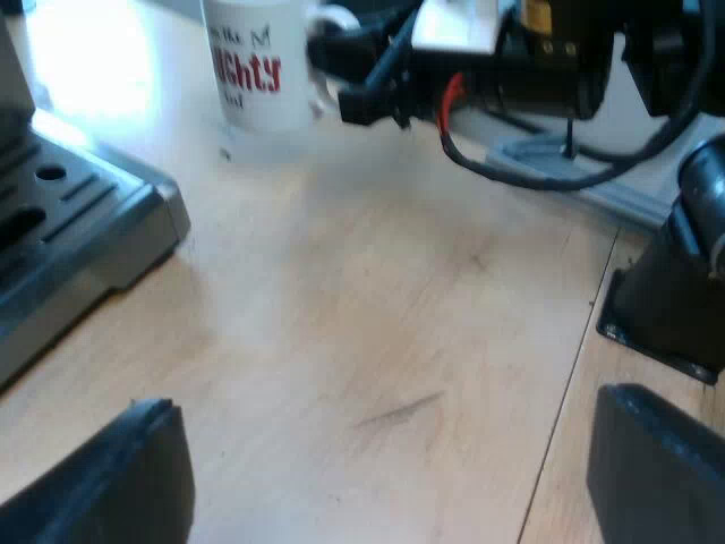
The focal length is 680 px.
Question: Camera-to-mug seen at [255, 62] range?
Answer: 45.0 centimetres

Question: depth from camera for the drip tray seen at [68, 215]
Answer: 42.5 centimetres

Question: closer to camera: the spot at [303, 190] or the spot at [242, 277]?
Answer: the spot at [242, 277]

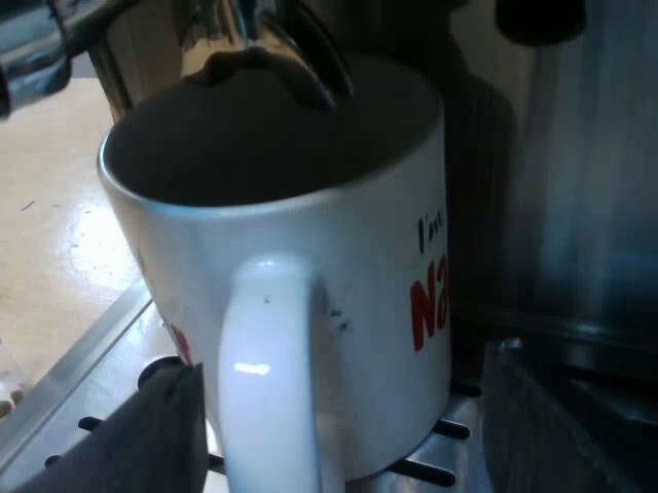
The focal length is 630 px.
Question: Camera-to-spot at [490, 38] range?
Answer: 15.5 centimetres

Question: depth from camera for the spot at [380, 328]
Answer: 14.5 centimetres

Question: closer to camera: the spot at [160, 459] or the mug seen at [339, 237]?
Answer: the spot at [160, 459]

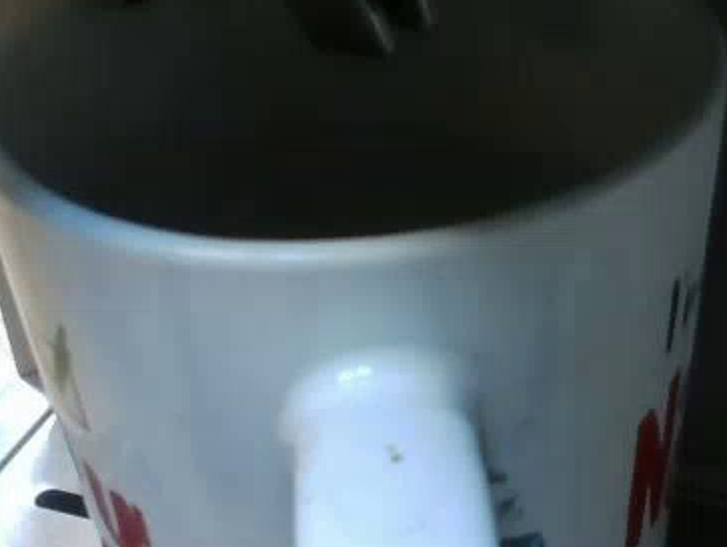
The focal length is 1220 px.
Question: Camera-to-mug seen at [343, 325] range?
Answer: 11.2 centimetres

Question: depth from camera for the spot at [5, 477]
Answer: 23.4 centimetres

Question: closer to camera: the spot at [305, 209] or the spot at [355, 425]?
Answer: the spot at [355, 425]

